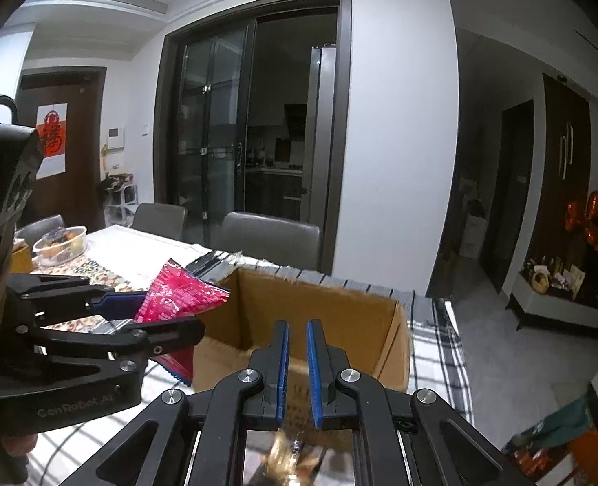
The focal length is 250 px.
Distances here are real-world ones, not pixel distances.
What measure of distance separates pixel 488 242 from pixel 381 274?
2278 mm

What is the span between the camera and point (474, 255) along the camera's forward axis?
283.5 centimetres

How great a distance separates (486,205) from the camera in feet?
8.72

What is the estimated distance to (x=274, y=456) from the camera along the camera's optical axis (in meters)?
0.21

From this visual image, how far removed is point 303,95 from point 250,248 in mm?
3214

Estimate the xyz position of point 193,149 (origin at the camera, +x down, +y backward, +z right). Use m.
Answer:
(-0.734, -1.741, -0.811)

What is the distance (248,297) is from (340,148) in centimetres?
113.0

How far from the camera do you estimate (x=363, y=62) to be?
106.4 cm

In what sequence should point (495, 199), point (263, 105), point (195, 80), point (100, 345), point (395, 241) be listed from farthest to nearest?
point (263, 105) → point (495, 199) → point (195, 80) → point (395, 241) → point (100, 345)

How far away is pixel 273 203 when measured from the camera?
3.60 m

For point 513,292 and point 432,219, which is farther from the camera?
point 513,292

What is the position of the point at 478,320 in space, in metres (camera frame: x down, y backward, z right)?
(0.604, -1.592, 1.464)

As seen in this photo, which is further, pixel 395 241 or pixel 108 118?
pixel 108 118

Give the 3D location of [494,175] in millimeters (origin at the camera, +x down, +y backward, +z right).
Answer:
(-932, -2472, 2543)

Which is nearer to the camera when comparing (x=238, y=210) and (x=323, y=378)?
(x=323, y=378)

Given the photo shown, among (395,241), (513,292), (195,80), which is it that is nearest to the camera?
(395,241)

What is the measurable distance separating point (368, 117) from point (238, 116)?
863 mm

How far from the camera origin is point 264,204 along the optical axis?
365.7 centimetres

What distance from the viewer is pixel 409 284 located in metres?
1.36

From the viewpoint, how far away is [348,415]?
0.06 m

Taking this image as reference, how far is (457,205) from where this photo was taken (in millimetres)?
3009

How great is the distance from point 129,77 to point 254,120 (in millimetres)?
2180

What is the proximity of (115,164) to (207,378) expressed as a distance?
2.49 meters
